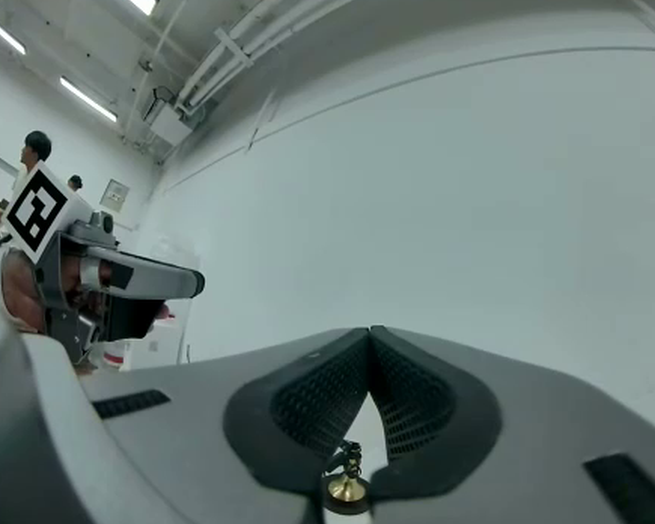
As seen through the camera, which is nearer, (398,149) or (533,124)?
(533,124)

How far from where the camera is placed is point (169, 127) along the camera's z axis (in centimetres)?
308.4

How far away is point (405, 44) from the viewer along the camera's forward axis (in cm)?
92.9

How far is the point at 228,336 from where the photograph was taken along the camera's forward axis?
106.8 centimetres

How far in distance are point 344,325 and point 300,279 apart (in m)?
0.259

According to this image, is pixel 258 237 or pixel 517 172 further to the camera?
pixel 258 237

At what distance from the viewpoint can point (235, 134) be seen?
6.537 ft

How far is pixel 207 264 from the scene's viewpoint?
4.742 ft

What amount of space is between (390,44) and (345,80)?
40.9cm

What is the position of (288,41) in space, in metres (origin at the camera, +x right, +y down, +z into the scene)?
(-0.636, -2.668, 2.053)

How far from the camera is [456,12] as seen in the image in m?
0.746

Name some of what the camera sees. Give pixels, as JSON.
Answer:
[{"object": "bell", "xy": [342, 484]}]

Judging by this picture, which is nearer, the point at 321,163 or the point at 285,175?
the point at 321,163

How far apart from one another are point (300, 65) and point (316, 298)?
2195mm

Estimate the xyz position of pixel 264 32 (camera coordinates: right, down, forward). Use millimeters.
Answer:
(-590, -1697, 1216)

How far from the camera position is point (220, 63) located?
6.326ft

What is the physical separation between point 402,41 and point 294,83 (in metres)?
1.020

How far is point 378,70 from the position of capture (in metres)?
0.993
